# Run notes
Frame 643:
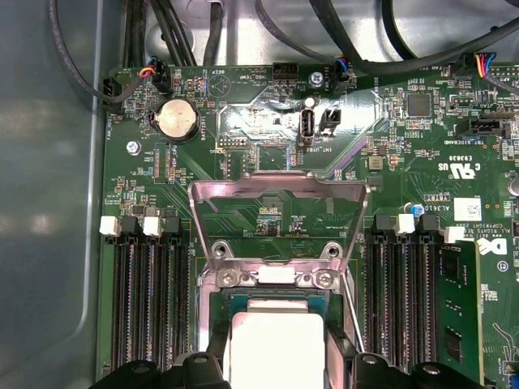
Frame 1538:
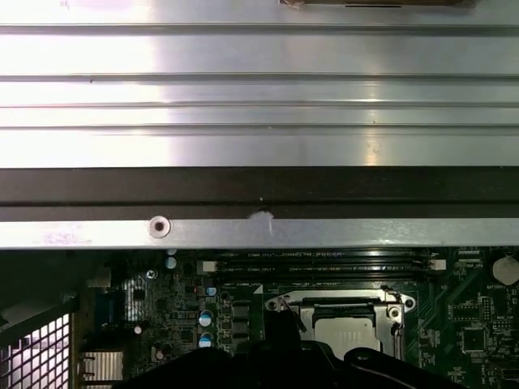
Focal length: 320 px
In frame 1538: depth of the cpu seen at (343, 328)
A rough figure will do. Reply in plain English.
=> Its depth is about 210 mm.
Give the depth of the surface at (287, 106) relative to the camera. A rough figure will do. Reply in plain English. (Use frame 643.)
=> The surface at (287, 106) sits about 165 mm away.
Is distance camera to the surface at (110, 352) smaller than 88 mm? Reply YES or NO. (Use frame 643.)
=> NO
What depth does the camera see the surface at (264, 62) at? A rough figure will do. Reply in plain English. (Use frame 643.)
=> The camera is 181 mm from the surface at (264, 62).
